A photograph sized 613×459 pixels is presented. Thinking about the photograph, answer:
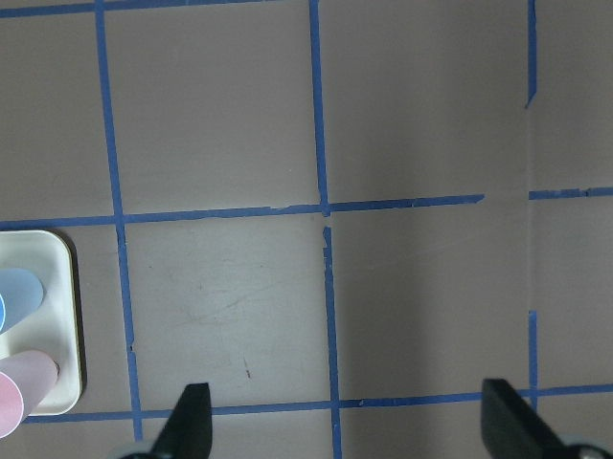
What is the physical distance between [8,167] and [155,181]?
0.17 m

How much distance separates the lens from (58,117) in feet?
1.66

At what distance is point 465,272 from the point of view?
0.52m

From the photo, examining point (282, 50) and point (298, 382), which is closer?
point (282, 50)

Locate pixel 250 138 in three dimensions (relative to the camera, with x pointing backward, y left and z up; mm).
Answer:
(-508, 67, 107)

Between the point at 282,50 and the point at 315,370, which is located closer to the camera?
the point at 282,50

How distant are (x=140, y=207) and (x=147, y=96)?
0.13 metres

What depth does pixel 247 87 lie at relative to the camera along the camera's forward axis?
50.3 cm

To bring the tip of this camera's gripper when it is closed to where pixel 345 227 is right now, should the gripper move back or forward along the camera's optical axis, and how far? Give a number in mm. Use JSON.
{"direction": "forward", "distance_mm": 358}

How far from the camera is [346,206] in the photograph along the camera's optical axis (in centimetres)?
51.6

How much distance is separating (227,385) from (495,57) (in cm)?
49.4

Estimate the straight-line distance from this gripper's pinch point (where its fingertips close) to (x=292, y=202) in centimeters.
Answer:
36.8

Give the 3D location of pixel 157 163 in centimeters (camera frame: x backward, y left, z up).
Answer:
(-51.1, 17.4, 7.8)

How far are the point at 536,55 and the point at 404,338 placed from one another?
35.9cm

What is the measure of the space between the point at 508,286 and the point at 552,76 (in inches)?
9.65

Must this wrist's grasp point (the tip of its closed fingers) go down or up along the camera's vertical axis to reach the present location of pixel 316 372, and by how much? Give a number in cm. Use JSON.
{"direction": "down", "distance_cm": 11.3}

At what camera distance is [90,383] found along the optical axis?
1.763 feet

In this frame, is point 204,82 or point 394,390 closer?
point 204,82

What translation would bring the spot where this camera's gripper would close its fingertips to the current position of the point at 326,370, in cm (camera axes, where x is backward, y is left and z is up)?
(-37.5, -0.8, -11.1)

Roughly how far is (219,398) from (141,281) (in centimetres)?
17.0

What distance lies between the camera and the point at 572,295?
1.729ft

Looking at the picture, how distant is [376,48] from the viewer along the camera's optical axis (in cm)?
49.8

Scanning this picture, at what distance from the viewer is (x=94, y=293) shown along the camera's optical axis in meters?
0.53

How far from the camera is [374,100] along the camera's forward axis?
0.50 m

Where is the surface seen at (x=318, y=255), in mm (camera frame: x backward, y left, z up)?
(-522, -11, -29)
